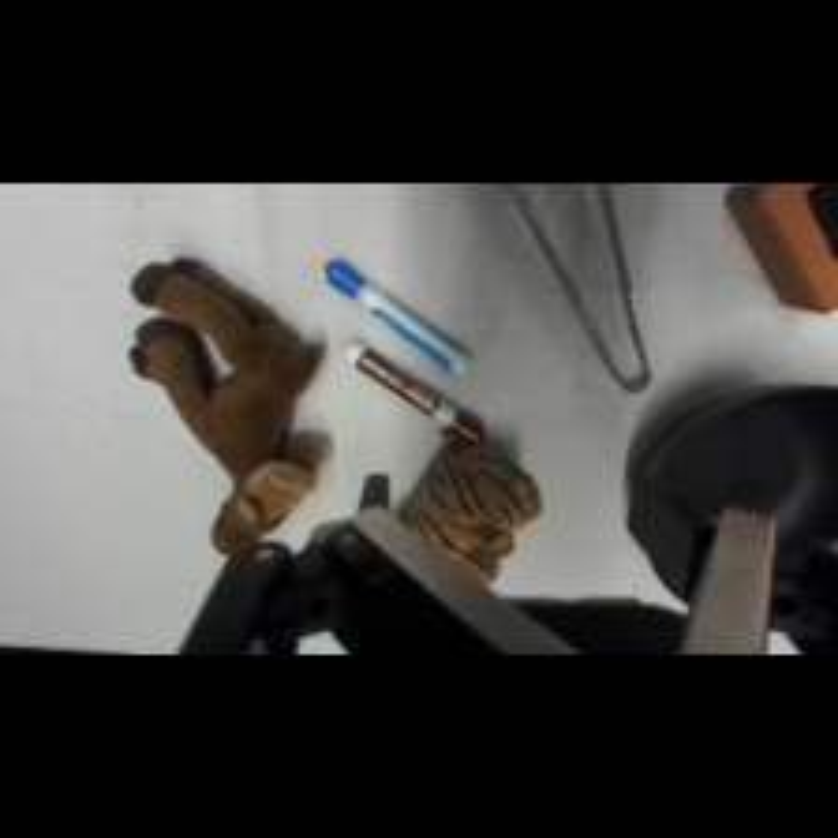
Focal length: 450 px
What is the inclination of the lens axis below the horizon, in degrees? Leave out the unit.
69
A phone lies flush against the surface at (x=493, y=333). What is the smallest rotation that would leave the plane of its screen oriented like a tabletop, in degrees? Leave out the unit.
0
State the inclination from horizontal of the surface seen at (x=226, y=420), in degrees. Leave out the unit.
2
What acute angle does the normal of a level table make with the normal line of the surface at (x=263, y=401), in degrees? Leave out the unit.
27
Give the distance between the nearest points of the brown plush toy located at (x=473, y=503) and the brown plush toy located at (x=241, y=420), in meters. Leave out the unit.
0.071
